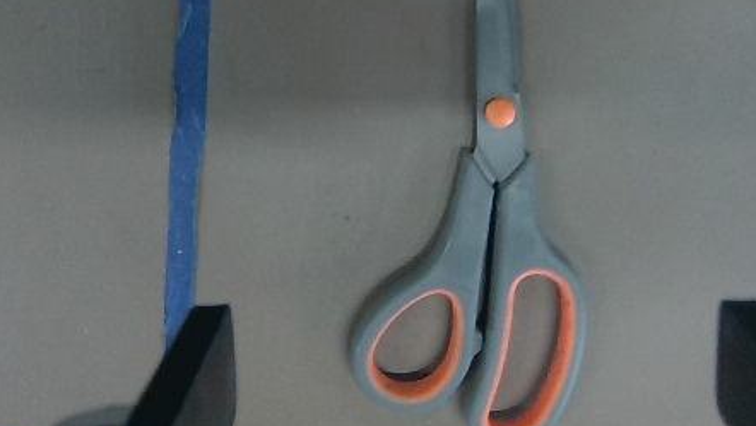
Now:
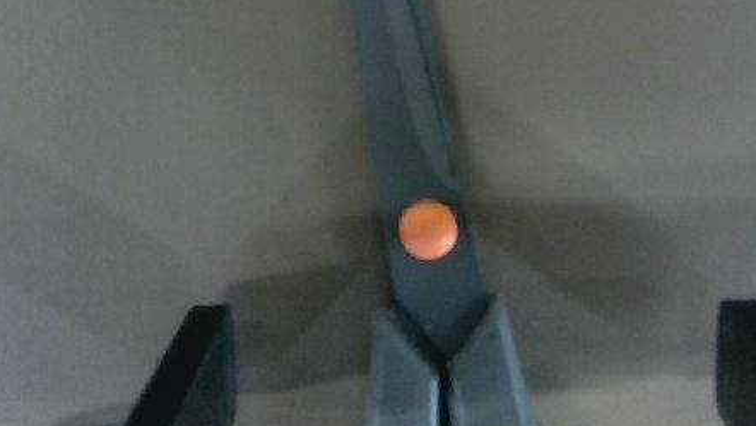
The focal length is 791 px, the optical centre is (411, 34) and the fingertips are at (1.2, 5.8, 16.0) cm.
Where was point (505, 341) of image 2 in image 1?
[535, 179]
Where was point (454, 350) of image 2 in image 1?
[504, 179]
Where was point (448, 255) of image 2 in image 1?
[510, 126]
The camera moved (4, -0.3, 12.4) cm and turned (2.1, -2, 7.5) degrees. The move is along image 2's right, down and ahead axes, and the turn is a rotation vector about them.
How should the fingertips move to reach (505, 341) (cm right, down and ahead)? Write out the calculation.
Same point in image 1: (535, 179)
Lens distortion: small
Without the rotation = (535, 179) rotated by (-2.1, 2, -7.5) degrees = (584, 191)
Shift in y = 191 − 341 = -150 px
Pixels from centre = 191 − 34 = 157 px
Depth = (focal length × move down − pixels from centre × move ahead) / shift = (791 × (-0.3) − 157 × 12.4) / (-150) = (-237.3 − 1946.8) / (-150) = -2184.1 / (-150) = 14.6 cm
Right of the camera = (x − centre x) × depth / focal length = (505 − 411) × 14.6 / 791 = 1.7 cm
Down from the camera = (y − centre y) × depth / focal length = (341 − 34) × 14.6 / 791 = 5.7 cm
Offset = (right, down, depth) − fingertips = (1.7, 5.7, 14.6) − (1.2, 5.8, 16.0) = (0.5, -0.1, -1.4) cm
If I closed now, would that point be between the fingertips? yes
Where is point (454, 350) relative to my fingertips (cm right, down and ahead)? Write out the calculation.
Same point in image 1: (504, 179)
Lens distortion: small
Without the rotation = (504, 179) rotated by (-2.1, 2, -7.5) degrees = (553, 195)
Shift in y = 195 − 350 = -155 px
Pixels from centre = 195 − 34 = 161 px
Depth = (focal length × move down − pixels from centre × move ahead) / shift = (791 × (-0.3) − 161 × 12.4) / (-155) = (-237.3 − 1996.4) / (-155) = -2233.7 / (-155) = 14.4 cm
Right of the camera = (x − centre x) × depth / focal length = (454 − 411) × 14.4 / 791 = 0.8 cm
Down from the camera = (y − centre y) × depth / focal length = (350 − 34) × 14.4 / 791 = 5.8 cm
Offset = (right, down, depth) − fingertips = (0.8, 5.8, 14.4) − (1.2, 5.8, 16.0) = (-0.4, 0.0, -1.6) cm
If I closed now, would that point be between the fingertips? yes
